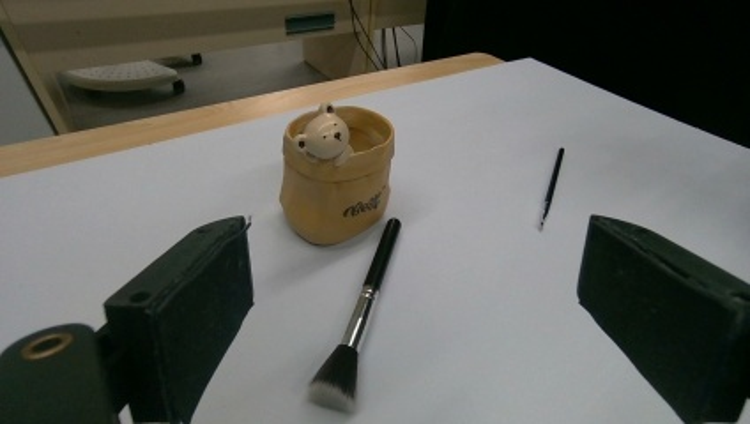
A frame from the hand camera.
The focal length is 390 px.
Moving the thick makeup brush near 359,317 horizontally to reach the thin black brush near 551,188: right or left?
right

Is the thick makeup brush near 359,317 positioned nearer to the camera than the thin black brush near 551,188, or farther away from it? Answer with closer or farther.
closer

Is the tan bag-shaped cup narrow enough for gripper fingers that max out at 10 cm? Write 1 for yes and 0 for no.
1

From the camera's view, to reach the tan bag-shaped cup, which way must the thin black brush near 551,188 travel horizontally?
left

